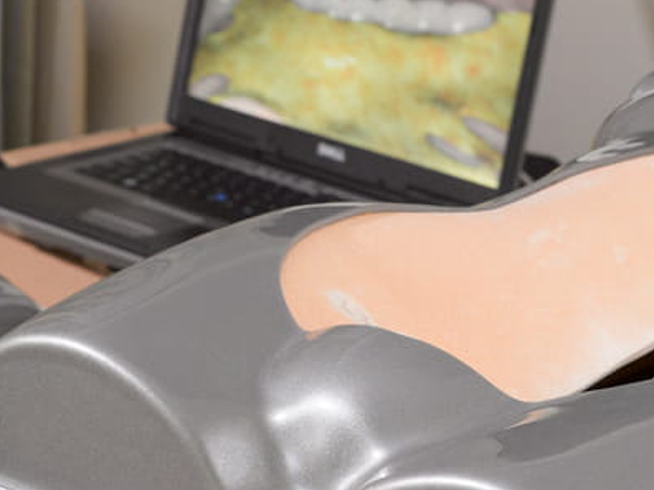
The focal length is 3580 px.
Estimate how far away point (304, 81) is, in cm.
277.5
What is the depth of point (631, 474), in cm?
149.4
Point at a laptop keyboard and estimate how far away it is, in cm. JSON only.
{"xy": [197, 182], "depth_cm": 276.1}
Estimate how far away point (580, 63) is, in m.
2.907
